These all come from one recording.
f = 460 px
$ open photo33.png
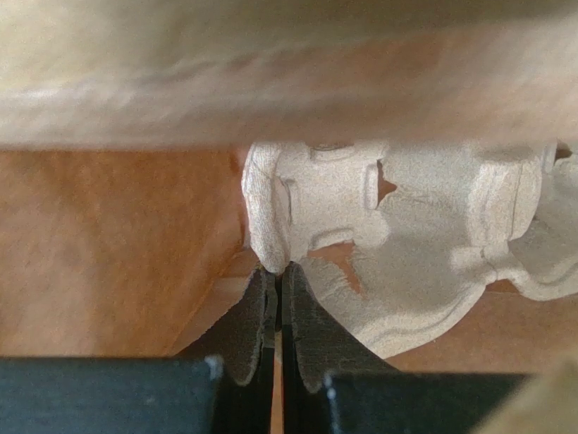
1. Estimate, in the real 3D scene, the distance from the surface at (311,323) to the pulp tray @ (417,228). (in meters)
approximately 0.10 metres
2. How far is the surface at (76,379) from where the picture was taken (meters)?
approximately 0.03 metres
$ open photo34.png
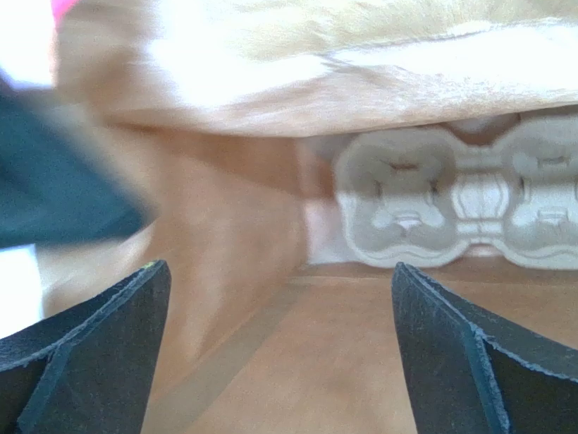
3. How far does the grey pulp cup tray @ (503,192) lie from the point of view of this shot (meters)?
approximately 0.38 metres
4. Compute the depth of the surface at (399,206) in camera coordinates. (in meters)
approximately 0.43 metres
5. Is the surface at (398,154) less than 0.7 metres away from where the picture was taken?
yes
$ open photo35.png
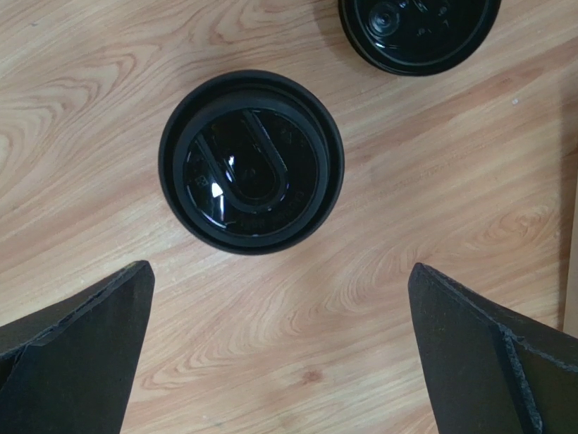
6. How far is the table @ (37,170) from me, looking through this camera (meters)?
approximately 0.31 metres
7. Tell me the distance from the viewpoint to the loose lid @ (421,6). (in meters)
approximately 0.27 metres
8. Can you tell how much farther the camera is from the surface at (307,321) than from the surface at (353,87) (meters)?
approximately 0.05 metres
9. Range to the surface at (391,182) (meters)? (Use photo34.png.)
approximately 0.43 metres
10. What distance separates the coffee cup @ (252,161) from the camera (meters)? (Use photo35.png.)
approximately 0.21 metres
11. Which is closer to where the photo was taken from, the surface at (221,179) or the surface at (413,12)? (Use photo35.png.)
the surface at (221,179)
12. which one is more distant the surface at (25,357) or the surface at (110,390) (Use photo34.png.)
the surface at (110,390)
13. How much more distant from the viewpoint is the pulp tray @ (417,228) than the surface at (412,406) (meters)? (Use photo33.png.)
approximately 0.15 metres
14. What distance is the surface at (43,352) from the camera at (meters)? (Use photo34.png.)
approximately 0.07 metres
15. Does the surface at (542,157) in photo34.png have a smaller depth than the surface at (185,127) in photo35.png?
no
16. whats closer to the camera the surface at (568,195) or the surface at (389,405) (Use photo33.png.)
the surface at (389,405)
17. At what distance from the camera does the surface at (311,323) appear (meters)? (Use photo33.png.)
approximately 0.09 metres
